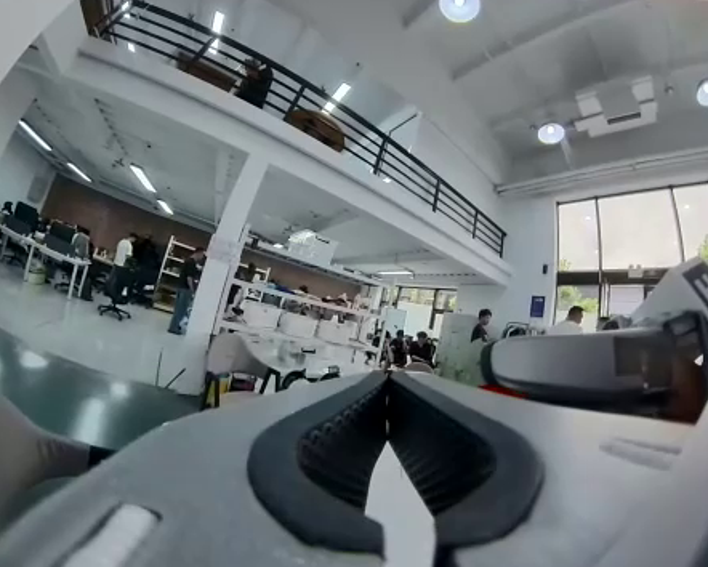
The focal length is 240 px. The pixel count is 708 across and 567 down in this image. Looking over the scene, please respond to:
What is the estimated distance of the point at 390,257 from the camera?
16.968 feet

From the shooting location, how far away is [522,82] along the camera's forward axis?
2.969 m

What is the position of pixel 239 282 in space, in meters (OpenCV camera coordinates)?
(-1.100, 0.006, 2.272)

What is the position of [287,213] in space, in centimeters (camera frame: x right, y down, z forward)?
(-121.3, -122.9, 421.8)

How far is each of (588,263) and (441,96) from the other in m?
4.643

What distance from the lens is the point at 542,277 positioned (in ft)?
13.812

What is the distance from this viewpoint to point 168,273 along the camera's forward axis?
5387 millimetres

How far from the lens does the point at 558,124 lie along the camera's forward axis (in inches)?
114.63

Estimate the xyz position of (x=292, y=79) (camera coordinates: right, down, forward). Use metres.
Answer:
(-0.849, -2.476, 2.382)

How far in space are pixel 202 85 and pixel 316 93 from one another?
1.397m

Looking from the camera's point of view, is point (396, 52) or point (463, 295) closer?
point (396, 52)

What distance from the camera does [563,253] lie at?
409.3 cm

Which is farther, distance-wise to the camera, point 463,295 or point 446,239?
point 463,295

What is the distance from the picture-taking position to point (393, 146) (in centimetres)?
324.0

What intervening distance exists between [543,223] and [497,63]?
3.574m

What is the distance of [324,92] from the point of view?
2570 mm

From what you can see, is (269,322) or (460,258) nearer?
(269,322)

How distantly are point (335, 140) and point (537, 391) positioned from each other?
3436 mm

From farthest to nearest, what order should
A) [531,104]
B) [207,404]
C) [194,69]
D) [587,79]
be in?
1. [531,104]
2. [587,79]
3. [194,69]
4. [207,404]

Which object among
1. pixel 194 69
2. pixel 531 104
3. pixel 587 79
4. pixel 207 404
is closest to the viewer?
pixel 207 404

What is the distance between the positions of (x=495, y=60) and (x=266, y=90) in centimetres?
400.2

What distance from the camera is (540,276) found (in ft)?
13.896

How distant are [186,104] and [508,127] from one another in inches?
233.82
